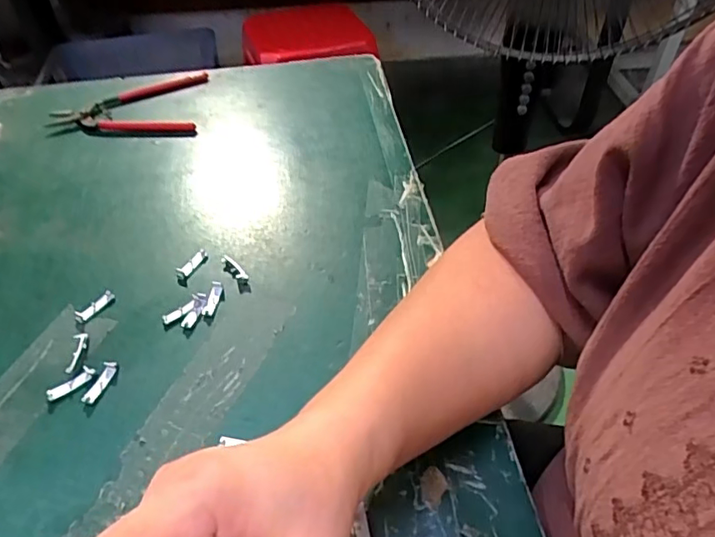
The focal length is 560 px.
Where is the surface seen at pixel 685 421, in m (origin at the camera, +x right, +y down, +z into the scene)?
(0.111, 0.052, 0.190)

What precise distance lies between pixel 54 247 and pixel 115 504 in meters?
0.228

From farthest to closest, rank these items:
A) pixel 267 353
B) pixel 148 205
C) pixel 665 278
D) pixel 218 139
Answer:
pixel 218 139 > pixel 148 205 > pixel 267 353 > pixel 665 278

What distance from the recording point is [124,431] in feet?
1.063

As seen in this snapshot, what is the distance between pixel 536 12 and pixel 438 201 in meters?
1.062

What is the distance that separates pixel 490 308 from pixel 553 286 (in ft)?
0.115

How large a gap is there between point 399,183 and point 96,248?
0.251m

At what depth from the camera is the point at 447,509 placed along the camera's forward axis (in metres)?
0.285

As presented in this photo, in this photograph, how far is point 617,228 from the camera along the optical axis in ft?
0.840

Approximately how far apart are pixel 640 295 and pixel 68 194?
0.444 m

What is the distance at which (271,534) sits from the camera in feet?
0.620

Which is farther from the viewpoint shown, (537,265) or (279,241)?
(279,241)

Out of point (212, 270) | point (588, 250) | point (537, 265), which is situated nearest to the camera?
point (588, 250)

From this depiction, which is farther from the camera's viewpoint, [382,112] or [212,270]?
[382,112]

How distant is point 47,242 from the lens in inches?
17.37

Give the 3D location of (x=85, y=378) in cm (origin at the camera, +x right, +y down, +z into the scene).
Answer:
(-16.9, 6.8, 34.7)

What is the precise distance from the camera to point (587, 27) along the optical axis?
63.0cm

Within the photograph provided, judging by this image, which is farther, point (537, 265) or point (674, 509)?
point (537, 265)

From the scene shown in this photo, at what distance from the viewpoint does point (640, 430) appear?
0.205 metres

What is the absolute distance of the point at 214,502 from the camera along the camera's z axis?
18.1 cm

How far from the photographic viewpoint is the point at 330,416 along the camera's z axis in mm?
236

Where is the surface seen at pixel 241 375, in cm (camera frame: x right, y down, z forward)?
(-7.2, 6.7, 34.8)

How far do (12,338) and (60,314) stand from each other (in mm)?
33
